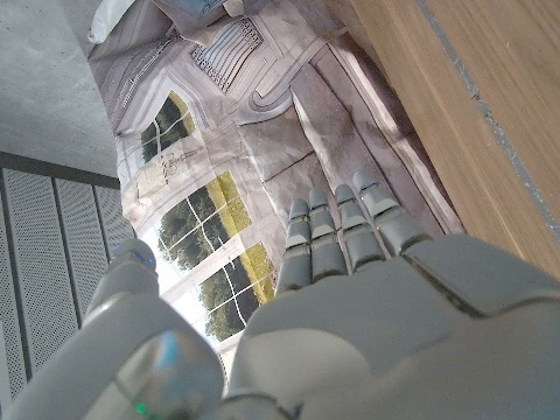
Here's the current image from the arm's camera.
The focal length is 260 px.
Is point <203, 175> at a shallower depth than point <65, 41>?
yes
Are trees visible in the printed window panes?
Yes, green trees.
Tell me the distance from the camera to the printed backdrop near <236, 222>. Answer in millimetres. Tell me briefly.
Somewhere near 636mm.
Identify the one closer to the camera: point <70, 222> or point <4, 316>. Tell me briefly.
Point <4, 316> is nearer the lens.
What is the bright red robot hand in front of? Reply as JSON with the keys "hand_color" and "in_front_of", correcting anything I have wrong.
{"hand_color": "grey, not bright red", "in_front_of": "a wrinkled printed sheet"}
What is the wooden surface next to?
The wooden surface is next to the wrinkled sheet printed with a picture of windows.
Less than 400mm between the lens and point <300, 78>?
no
